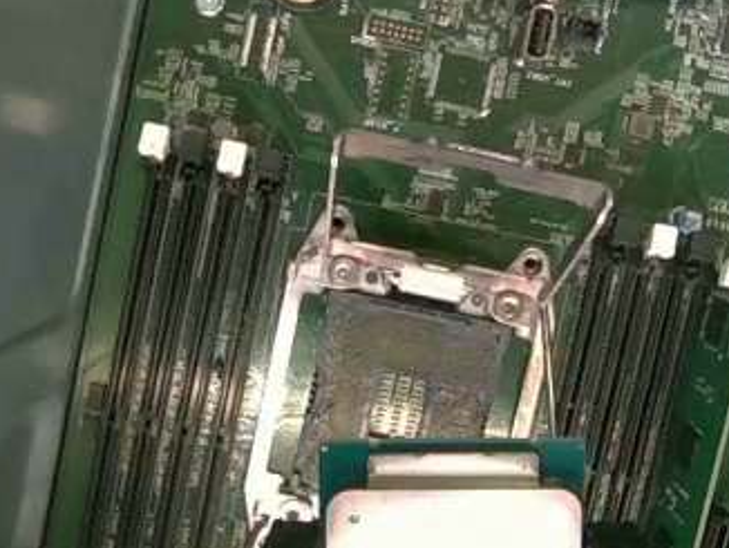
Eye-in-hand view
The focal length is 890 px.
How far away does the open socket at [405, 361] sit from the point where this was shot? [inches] 9.8
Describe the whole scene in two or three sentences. A green circuit board fills most of the view, with an open processor socket in the middle and its metal frame raised. Long dark memory slots with black and white end clips run along both sides of the socket. At the bottom, a processor with a silver metal lid and green edges is held over the board, and a plain grey surface lies along the left.
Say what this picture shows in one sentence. A processor is being held near an open socket on a green computer motherboard.
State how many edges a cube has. Twelve edges
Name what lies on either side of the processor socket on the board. Long dark memory slots
